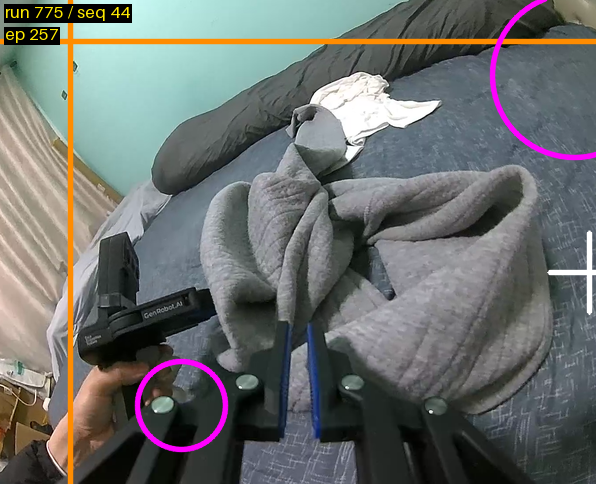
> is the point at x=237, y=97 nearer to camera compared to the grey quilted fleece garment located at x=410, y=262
nope
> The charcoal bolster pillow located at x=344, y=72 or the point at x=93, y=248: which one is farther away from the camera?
the point at x=93, y=248
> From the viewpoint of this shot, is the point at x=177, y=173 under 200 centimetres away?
yep
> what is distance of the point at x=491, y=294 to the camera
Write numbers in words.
nine centimetres
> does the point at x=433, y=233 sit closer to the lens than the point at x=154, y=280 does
yep
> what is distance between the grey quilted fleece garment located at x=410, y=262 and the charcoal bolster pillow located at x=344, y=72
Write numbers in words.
seventy-four centimetres
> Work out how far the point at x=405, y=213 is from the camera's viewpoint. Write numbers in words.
twenty-three centimetres
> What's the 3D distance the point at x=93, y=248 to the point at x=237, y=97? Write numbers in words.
one hundred nine centimetres
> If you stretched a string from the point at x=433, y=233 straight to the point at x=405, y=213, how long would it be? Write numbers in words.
four centimetres
